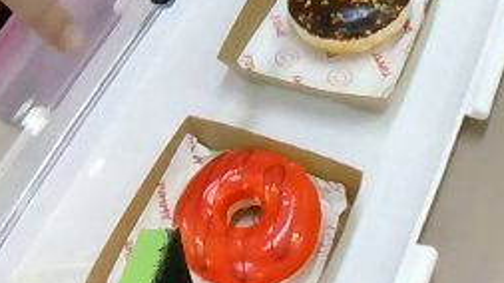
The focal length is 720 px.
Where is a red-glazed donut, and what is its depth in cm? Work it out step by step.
Pixel: (255, 256)
Edges: (174, 220), (321, 220)
Span in pixels = 321 - 174 = 147 px
Real span ~ 9.0 cm
Depth = focal length * real span / span in pixels = 720 * 9.0 / 147 = 44.1 cm
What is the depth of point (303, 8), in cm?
53.4
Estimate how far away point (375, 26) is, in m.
0.52
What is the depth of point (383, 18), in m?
0.52
